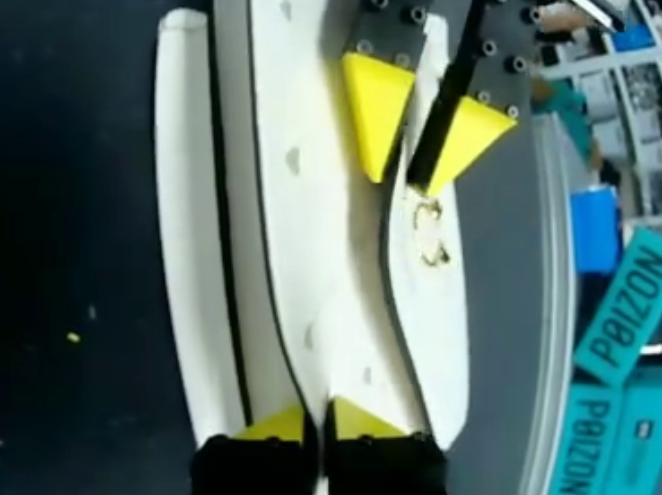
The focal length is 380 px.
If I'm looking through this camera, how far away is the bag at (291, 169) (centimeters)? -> 10.2 cm
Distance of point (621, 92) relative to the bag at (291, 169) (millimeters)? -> 2921 mm
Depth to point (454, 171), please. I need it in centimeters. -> 11.9 cm
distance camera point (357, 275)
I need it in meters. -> 0.127 m
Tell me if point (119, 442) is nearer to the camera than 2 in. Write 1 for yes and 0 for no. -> 0
